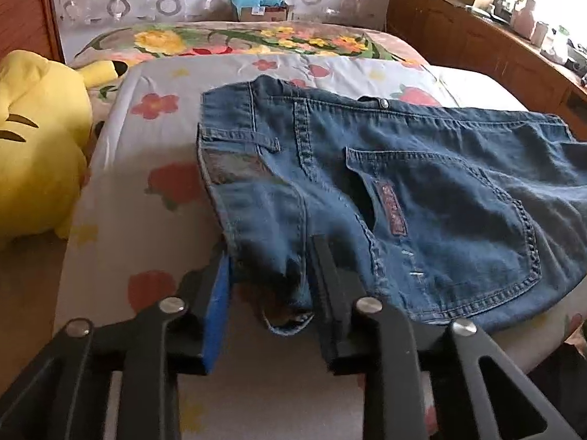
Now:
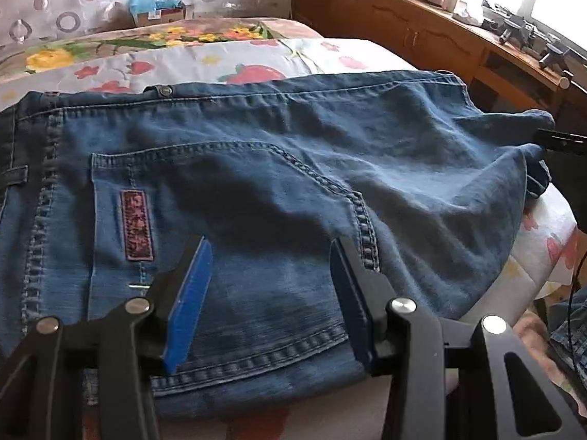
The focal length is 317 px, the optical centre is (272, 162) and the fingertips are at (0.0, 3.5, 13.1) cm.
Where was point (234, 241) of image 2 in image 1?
[454, 227]
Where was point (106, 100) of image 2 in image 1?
[341, 101]
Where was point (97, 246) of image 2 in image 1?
[372, 223]
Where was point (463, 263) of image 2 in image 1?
[580, 252]
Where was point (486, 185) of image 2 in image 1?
out of view
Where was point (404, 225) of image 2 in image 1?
[548, 224]
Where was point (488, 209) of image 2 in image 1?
out of view
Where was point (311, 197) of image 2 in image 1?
[494, 201]
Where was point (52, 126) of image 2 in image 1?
[300, 113]
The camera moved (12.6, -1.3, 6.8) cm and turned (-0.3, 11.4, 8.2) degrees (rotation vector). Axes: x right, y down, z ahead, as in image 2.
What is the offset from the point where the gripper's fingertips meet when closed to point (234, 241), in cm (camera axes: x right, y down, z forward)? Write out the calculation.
Match in image 1: (454, 227)
Lens distortion: too large to triangulate
Depth by eye ≈ 16.9 cm
Right of the camera = (x - centre x) · depth / focal length = (234 - 272) · 16.9 / 317 = -2.0 cm
Down from the camera = (y - centre y) · depth / focal length = (241 - 162) · 16.9 / 317 = 4.2 cm
From the fingertips = (right, down, depth) - fingertips = (-2.0, 4.2, 16.9) - (0.0, 3.5, 13.1) = (-2.0, 0.7, 3.8) cm
Between the fingers? no
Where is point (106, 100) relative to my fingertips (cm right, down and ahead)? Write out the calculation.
Match in image 1: (341, 101)
Lens distortion: too large to triangulate
Depth by eye ≈ 21.8 cm
Right of the camera ≈ -12.9 cm
Down from the camera ≈ -4.8 cm
From the fingertips = (right, down, depth) - fingertips = (-12.9, -4.8, 21.8) - (0.0, 3.5, 13.1) = (-12.9, -8.3, 8.7) cm
Between the fingers? no
